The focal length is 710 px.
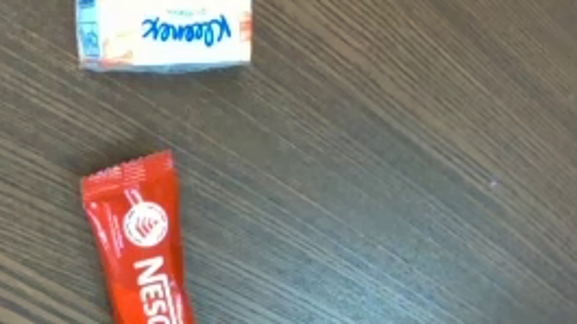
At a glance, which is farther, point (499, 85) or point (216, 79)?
point (499, 85)

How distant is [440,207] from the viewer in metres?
0.32

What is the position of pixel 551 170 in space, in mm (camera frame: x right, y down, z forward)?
(126, 4, 353)

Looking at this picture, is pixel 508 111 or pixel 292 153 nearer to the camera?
pixel 292 153

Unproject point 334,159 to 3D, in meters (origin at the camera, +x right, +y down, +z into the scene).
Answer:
(0.018, -0.001, 0.288)

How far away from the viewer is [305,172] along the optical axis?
0.28m

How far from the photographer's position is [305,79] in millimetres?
275

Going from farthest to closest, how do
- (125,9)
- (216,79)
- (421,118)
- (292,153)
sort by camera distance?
(421,118) → (292,153) → (216,79) → (125,9)

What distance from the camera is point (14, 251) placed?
0.23 m

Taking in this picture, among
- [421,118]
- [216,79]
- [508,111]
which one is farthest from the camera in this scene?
[508,111]

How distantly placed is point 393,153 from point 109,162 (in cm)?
12.2

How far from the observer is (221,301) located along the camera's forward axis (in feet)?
0.89

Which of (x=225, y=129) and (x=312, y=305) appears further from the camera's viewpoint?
(x=312, y=305)

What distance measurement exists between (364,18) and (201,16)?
8.7cm

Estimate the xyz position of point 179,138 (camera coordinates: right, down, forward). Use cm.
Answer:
(-4.0, -0.9, 25.3)

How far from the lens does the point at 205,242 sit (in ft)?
0.87

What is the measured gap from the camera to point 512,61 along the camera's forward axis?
329 millimetres

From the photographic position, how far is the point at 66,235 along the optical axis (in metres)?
0.24

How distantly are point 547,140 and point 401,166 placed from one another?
87mm

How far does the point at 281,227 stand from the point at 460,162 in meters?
0.09

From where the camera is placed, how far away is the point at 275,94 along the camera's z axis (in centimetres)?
27.0

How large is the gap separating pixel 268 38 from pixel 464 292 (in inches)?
6.14

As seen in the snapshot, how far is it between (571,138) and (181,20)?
22.3cm
